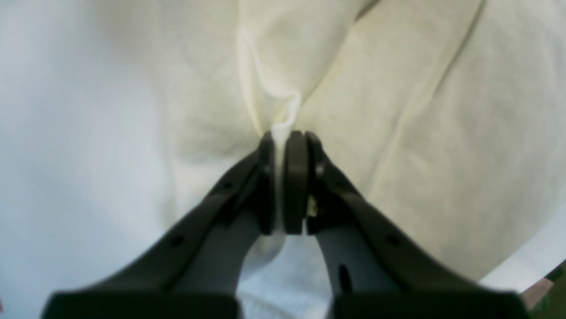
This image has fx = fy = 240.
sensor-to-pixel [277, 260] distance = 15.6cm
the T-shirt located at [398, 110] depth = 11.1cm
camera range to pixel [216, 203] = 7.6cm
